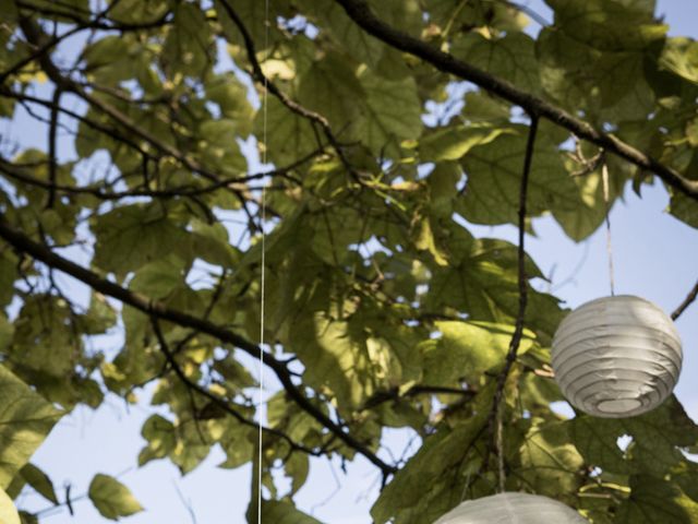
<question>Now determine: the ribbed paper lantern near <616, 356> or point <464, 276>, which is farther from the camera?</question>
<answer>point <464, 276></answer>
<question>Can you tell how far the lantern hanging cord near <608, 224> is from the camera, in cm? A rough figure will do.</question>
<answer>255 cm</answer>
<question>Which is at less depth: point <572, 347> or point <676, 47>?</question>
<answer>point <572, 347></answer>
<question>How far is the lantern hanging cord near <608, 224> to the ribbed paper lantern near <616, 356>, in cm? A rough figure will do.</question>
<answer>29 cm</answer>
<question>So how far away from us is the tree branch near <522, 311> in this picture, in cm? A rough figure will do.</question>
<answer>236 cm</answer>
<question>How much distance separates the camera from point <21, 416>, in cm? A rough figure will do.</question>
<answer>235 cm</answer>
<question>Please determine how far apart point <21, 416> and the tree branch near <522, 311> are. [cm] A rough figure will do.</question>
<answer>77 cm</answer>
